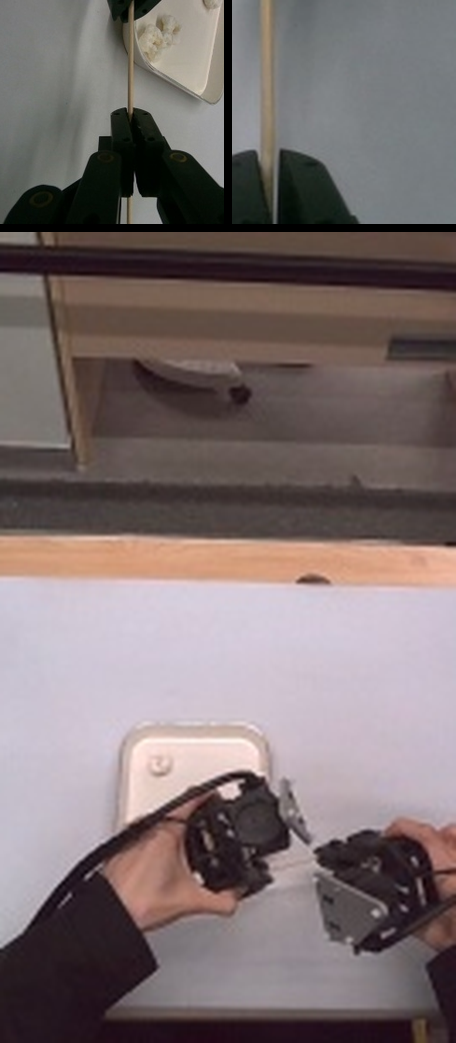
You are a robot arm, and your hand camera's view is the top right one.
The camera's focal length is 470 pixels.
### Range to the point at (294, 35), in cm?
14.4 cm from the camera.

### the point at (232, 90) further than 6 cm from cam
yes

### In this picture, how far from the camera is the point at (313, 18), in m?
That's 0.146 m.

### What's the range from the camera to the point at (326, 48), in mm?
About 146 mm from the camera.

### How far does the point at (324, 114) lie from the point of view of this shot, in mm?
142 mm from the camera.

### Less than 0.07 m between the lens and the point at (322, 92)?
no

